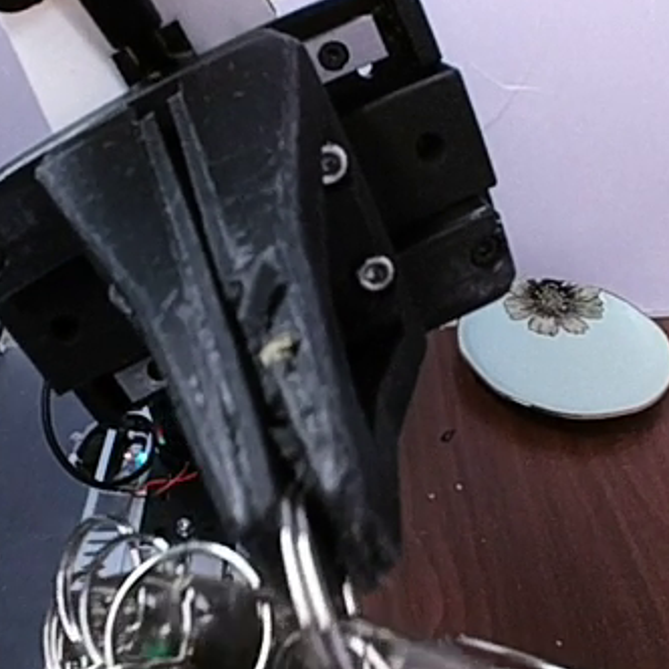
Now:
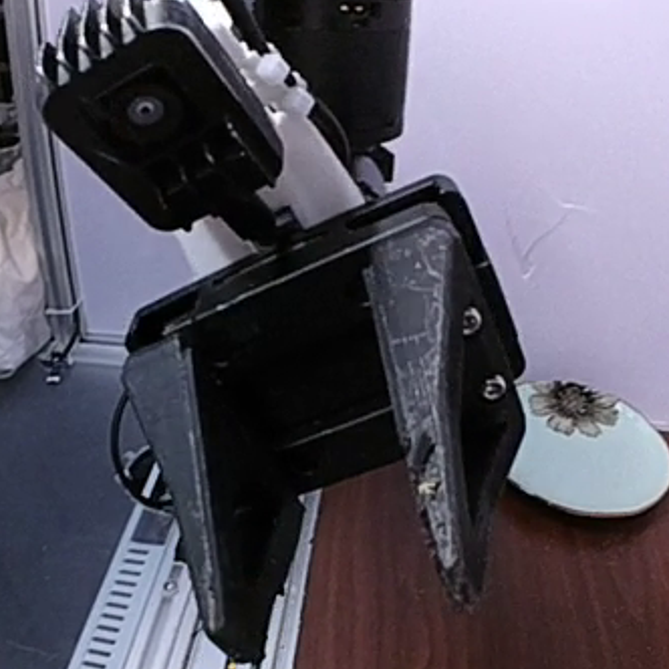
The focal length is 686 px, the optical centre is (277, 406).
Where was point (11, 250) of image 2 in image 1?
out of view
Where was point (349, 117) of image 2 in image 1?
moved
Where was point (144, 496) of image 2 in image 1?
[97, 480]
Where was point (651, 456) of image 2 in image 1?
[647, 345]
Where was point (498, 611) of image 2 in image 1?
[512, 541]
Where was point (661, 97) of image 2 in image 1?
out of view
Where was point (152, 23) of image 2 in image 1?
moved
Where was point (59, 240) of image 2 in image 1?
out of view
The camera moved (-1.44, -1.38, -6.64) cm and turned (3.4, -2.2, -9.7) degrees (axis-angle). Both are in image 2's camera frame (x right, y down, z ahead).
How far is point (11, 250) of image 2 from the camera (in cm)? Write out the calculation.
In image 1: out of view, so can't triangulate
Depth ≈ 69.1 cm
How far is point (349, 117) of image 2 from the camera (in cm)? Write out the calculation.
In image 1: it moved, so can't triangulate
Depth ≈ 21.0 cm
